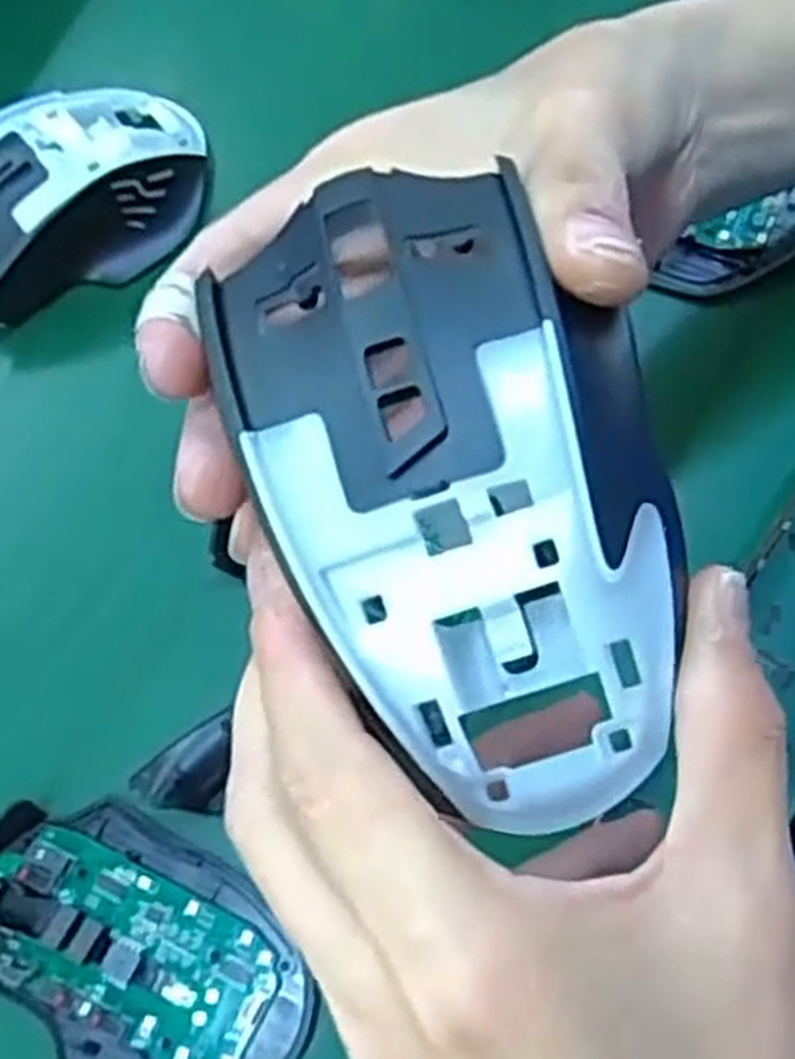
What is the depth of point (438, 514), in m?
0.161
